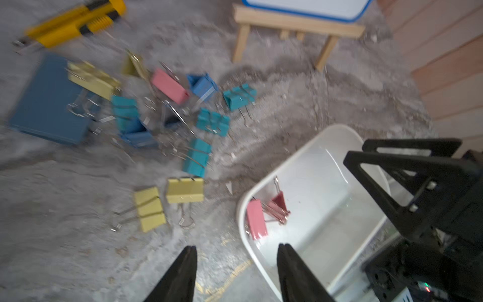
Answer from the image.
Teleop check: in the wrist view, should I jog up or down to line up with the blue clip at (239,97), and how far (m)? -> 0.04 up
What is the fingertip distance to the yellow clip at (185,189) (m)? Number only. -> 0.17
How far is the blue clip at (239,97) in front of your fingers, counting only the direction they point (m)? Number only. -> 0.24
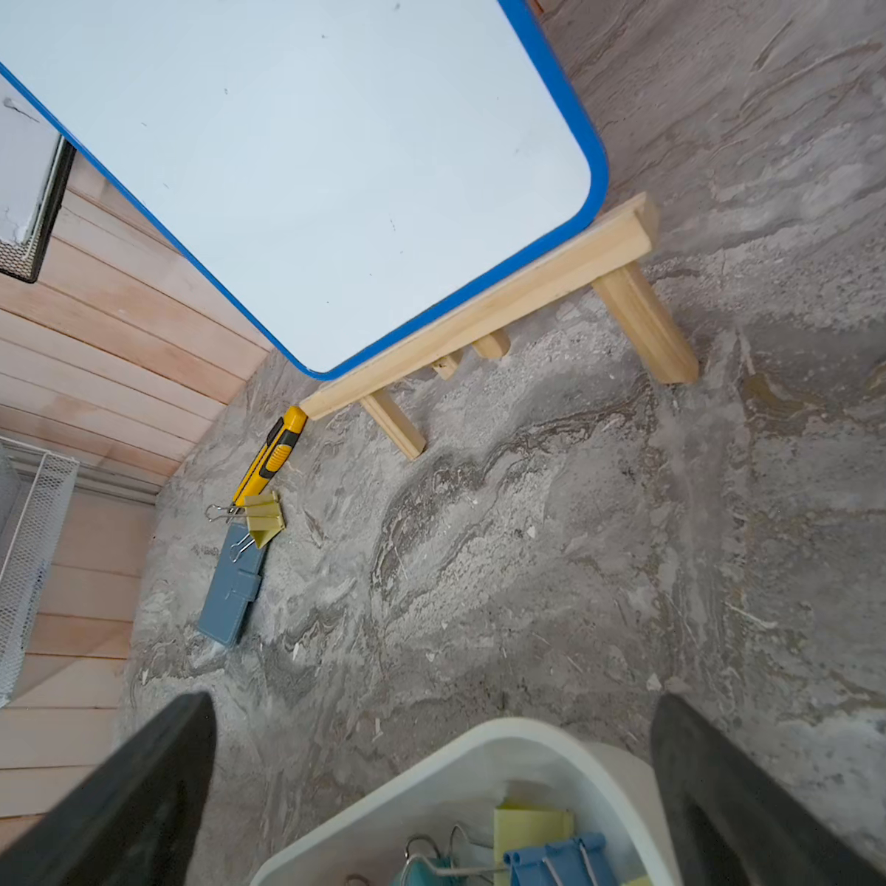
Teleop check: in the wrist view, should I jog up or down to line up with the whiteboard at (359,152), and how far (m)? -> 0.09 up
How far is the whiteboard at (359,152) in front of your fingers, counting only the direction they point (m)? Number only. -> 0.17
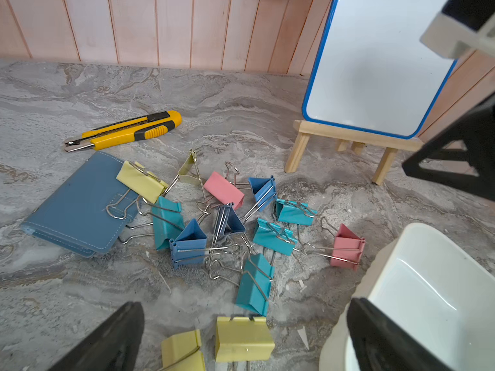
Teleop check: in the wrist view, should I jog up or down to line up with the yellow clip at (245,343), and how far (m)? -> 0.11 down
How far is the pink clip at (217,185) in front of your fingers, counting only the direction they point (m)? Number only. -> 0.18
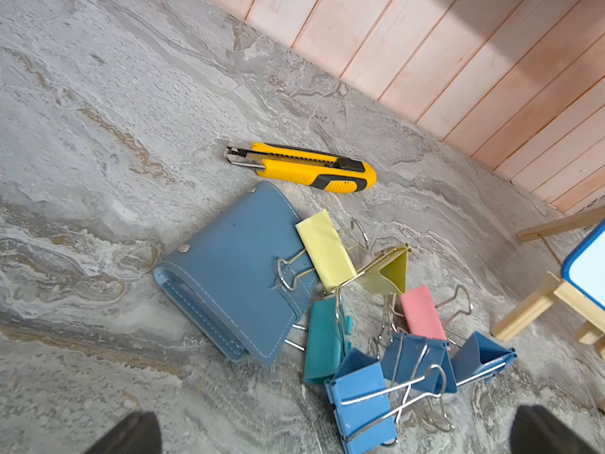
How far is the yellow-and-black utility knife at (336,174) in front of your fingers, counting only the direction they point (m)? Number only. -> 0.25
